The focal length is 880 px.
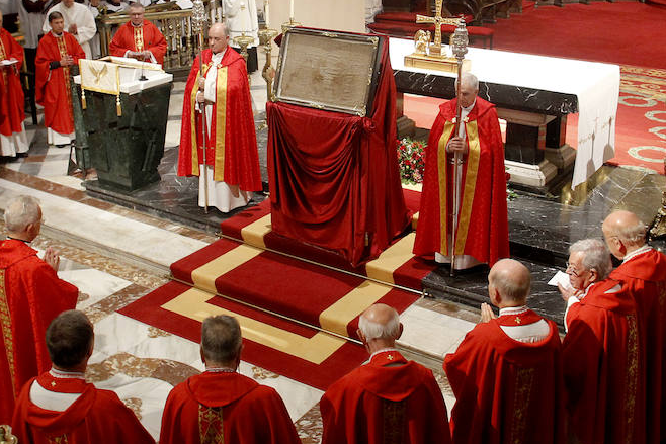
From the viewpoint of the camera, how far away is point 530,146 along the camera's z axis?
8288 mm

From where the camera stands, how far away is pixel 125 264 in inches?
297

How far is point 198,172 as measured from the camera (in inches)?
314

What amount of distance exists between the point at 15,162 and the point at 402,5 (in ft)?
26.7

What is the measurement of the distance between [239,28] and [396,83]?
182 inches

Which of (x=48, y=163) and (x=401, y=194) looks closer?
(x=401, y=194)

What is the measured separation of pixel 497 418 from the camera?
387cm

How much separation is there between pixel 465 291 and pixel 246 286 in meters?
1.65

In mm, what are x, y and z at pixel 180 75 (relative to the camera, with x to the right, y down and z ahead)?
(-2209, -2131, 12649)

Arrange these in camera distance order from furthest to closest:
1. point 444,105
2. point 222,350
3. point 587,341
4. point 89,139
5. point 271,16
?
point 271,16 > point 89,139 > point 444,105 > point 587,341 > point 222,350

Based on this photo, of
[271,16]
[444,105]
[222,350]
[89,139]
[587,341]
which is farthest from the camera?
[271,16]

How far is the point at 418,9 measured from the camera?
51.2 feet

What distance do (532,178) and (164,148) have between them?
379 cm

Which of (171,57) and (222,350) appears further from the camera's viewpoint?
(171,57)

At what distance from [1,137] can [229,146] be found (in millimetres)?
3418

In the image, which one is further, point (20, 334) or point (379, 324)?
point (20, 334)

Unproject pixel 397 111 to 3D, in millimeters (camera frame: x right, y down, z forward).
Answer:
(657, -1132, 8966)

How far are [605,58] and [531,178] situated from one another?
6496 mm

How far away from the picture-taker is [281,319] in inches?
260

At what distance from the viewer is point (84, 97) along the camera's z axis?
8.45 meters

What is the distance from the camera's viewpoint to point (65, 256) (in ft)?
25.2

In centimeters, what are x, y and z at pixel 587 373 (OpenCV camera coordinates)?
(116, 68, 412)

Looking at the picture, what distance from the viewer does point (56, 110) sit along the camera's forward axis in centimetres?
1000
